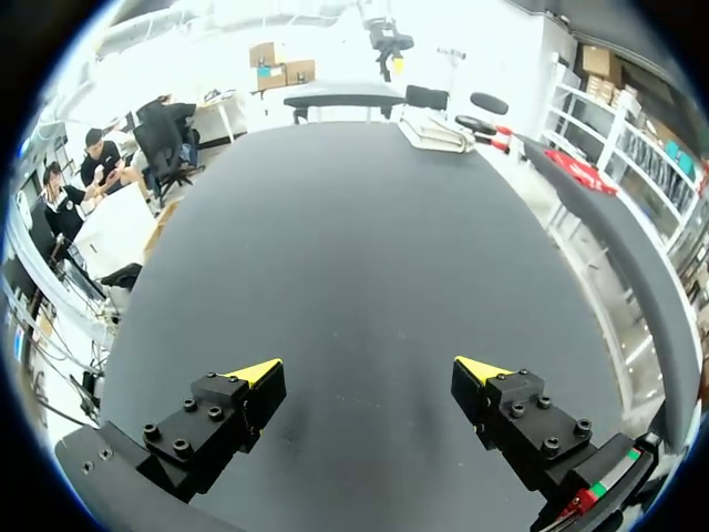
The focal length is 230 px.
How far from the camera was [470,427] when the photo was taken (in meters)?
0.157

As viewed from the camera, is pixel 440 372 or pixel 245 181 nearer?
pixel 440 372

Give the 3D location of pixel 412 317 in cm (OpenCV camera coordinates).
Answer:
(4.4, 4.1, 22.3)

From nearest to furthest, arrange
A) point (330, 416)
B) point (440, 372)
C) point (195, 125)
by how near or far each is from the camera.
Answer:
point (330, 416) → point (440, 372) → point (195, 125)

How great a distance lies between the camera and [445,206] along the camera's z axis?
1.136 ft

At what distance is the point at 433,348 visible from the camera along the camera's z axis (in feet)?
0.671

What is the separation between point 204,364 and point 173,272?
0.150 meters

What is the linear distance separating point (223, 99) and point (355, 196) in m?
2.547

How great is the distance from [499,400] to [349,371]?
14.2 centimetres

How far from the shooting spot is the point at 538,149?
0.778 metres

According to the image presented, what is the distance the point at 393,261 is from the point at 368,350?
111 mm

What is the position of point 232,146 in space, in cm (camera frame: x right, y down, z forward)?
(-37.6, -35.6, 50.1)

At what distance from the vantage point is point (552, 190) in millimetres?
2172

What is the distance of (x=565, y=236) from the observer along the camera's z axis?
54.22 inches

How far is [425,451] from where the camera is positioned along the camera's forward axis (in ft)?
0.478

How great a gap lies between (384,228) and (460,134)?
39.6cm

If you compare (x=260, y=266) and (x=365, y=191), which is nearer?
(x=260, y=266)

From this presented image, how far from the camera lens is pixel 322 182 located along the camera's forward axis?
14.46 inches

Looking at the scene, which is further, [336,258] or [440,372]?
[336,258]

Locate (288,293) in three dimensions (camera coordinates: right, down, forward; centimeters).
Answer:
(-8.1, 1.8, 23.2)

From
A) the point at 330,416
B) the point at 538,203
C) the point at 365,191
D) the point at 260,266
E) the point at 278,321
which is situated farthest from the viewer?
the point at 538,203

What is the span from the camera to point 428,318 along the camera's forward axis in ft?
0.735

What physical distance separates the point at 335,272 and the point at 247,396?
7.36 inches
